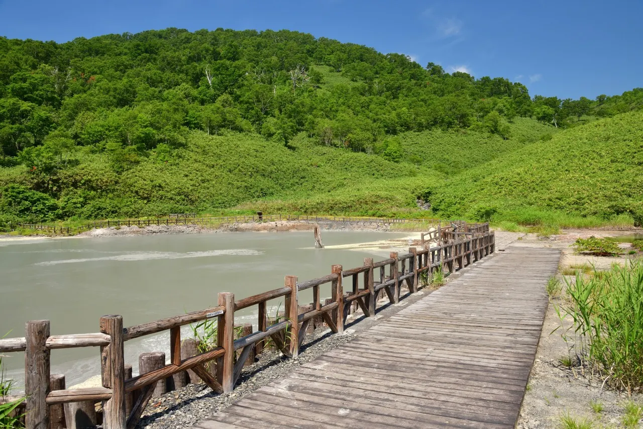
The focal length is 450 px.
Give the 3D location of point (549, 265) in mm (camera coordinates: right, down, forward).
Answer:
(6714, 1492, 13375)

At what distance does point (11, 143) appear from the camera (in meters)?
64.2

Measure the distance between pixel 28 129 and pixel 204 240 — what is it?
168 feet

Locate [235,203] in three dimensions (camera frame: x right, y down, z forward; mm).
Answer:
(-10439, -1347, 55438)

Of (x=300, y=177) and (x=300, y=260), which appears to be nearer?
(x=300, y=260)

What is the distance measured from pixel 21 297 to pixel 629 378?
14.7 meters

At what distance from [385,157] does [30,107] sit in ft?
186

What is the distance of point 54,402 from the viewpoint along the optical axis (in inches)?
137

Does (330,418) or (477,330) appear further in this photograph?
(477,330)

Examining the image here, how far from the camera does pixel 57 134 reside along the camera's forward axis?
2606 inches

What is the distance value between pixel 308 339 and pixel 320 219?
122 feet

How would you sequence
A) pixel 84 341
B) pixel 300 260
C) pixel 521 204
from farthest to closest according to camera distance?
1. pixel 521 204
2. pixel 300 260
3. pixel 84 341

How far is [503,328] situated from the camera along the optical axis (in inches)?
271

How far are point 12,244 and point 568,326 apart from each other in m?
33.6

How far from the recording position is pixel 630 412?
13.1 feet

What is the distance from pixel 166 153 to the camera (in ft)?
208

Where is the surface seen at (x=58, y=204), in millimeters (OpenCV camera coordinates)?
(-27227, -1038, 47000)

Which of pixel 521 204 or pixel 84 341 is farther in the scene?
pixel 521 204

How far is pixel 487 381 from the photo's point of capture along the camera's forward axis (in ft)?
15.5

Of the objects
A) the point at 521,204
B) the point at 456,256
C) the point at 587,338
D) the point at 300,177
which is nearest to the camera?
the point at 587,338

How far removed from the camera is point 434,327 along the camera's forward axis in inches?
277

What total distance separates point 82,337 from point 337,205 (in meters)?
47.1

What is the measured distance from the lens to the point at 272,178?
64.2 meters
